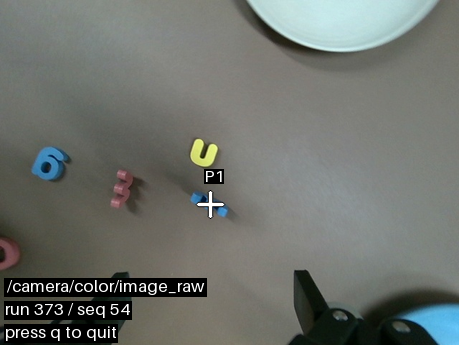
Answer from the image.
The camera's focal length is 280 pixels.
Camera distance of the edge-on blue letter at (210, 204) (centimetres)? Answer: 25.8
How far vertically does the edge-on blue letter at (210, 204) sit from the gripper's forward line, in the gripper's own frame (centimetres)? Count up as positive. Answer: +2.0
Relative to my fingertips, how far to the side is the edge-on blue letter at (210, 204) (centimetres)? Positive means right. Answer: -0.7
